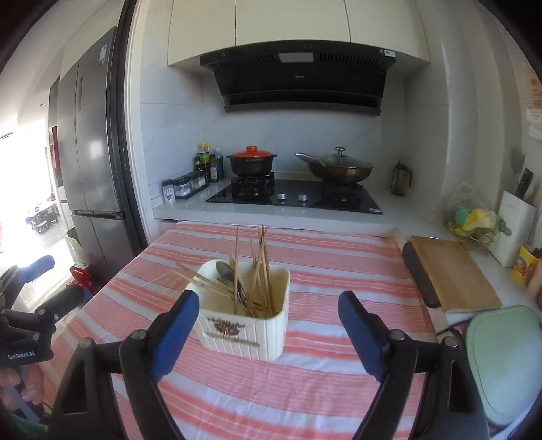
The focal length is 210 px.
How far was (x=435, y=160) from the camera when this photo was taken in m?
0.637

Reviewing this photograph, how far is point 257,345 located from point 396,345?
27.7 cm

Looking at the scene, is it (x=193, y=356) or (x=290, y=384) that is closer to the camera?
(x=290, y=384)

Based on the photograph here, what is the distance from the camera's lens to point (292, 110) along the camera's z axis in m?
1.057

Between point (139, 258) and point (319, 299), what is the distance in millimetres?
572

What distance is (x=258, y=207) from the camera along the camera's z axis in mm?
823

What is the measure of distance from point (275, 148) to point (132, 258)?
106.3 centimetres

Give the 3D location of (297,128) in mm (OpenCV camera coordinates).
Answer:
(176, -621, 1103)

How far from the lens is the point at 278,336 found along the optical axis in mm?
290

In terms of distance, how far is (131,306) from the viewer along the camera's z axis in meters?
0.416

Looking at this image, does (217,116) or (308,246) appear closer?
(308,246)

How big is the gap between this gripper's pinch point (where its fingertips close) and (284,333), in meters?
0.236

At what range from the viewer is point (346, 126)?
1.024 metres

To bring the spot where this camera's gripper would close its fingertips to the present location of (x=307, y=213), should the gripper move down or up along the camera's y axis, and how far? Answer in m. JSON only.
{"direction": "up", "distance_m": 0.113}

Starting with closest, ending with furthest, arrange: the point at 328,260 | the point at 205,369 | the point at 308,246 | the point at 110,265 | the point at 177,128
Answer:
the point at 205,369 < the point at 328,260 < the point at 308,246 < the point at 177,128 < the point at 110,265

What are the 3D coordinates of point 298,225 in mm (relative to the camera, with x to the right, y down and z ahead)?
(111, -32, 740)

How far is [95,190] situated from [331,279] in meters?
1.244

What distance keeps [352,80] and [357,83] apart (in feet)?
0.106

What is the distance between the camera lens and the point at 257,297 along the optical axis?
365 millimetres

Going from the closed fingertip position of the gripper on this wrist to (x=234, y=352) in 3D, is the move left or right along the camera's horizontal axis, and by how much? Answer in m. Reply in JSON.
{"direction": "left", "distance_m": 0.059}

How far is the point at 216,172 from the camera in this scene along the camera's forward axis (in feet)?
3.994

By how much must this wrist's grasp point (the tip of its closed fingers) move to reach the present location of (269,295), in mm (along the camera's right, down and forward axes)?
(2, 72, 228)

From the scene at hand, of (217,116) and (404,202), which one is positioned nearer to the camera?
(404,202)

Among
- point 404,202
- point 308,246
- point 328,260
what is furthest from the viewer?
point 404,202

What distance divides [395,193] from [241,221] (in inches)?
34.43

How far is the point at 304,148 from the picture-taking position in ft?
3.771

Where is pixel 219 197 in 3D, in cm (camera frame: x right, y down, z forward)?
(-22.5, -17.1, 94.4)
